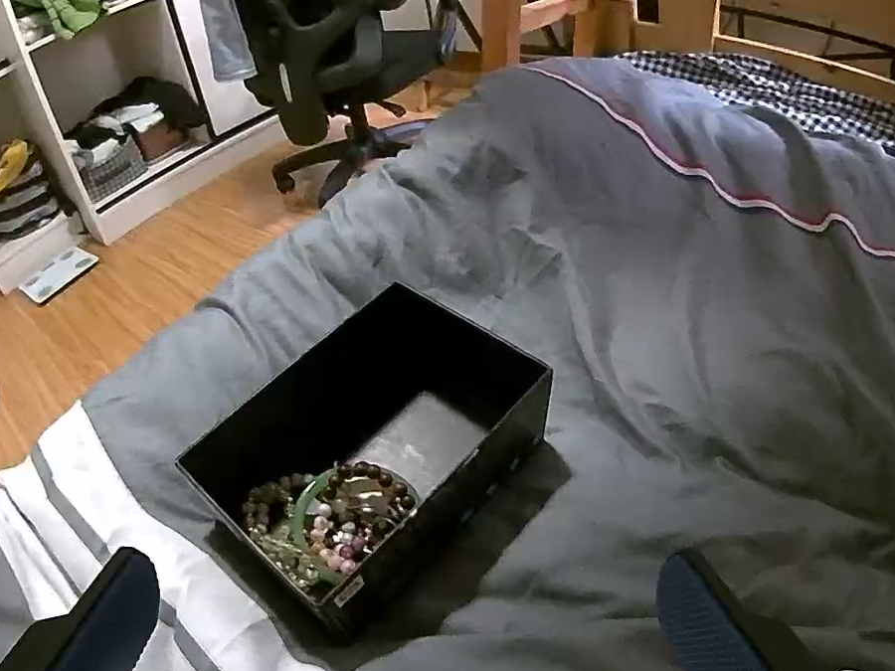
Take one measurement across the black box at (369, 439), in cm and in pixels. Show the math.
True size ≈ 12.7 cm
Endpoints: (293, 363), (457, 527)
Size in the image = √((457 − 293)² + (527 − 363)²) = 232 px
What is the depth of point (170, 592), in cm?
26.7
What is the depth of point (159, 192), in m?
1.98
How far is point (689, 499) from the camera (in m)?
0.31
